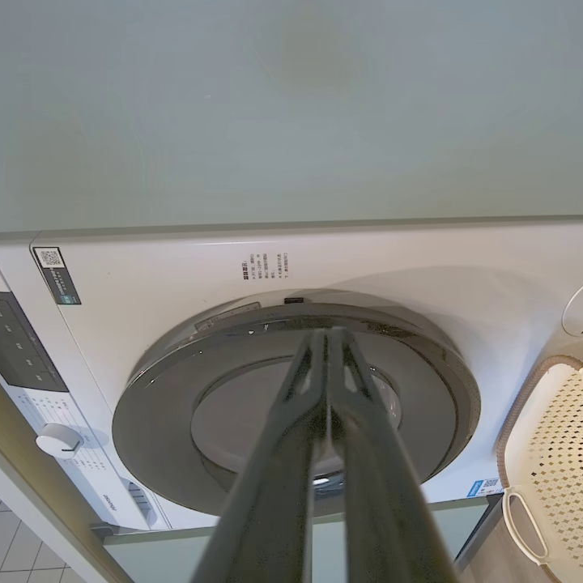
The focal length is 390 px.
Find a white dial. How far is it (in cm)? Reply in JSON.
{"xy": [58, 440], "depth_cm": 48.8}
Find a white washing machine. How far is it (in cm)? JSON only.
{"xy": [134, 326], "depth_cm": 40.3}
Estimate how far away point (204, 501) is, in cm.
58.1
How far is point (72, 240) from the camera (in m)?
0.338
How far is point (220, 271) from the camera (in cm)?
37.8
